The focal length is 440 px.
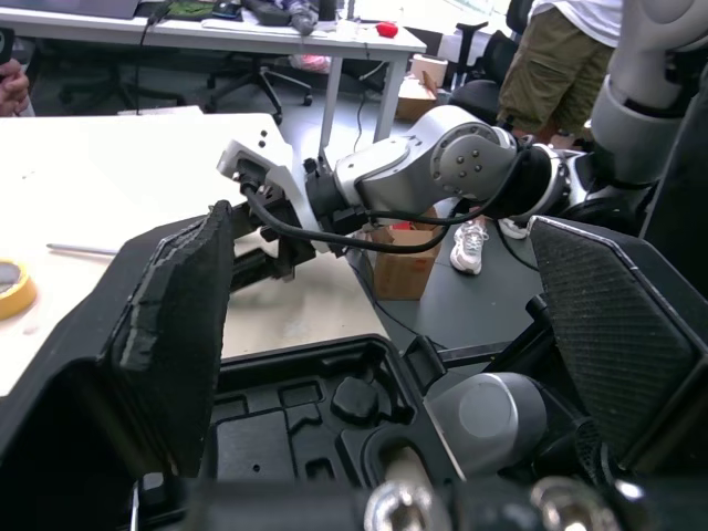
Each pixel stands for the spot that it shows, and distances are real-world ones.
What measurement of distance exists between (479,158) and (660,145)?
0.398 feet

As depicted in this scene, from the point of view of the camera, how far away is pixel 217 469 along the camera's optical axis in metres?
0.244

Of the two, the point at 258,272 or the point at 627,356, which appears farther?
the point at 258,272

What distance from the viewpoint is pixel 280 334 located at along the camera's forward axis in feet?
1.104

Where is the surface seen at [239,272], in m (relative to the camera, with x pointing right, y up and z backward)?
(-0.095, -0.006, -0.359)

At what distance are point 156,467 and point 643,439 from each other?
0.247 feet

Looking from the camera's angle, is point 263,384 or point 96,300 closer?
point 96,300

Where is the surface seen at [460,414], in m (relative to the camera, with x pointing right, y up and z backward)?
(0.116, -0.162, -0.469)

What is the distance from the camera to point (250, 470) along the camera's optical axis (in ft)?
0.805

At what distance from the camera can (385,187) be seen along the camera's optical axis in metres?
0.330

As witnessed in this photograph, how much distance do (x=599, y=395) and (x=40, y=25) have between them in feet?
3.896

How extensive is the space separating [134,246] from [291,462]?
214 millimetres

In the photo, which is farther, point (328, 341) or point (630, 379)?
point (328, 341)

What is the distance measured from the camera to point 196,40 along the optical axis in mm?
980

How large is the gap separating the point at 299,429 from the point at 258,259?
5.74 inches

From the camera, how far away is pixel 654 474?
6.4 centimetres

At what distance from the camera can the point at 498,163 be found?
1.083 ft

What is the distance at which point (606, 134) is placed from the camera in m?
0.317

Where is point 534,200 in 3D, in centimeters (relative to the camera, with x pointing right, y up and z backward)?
(14.6, 5.2, -34.9)

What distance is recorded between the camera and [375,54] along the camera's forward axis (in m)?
1.124

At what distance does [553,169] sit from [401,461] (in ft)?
0.809
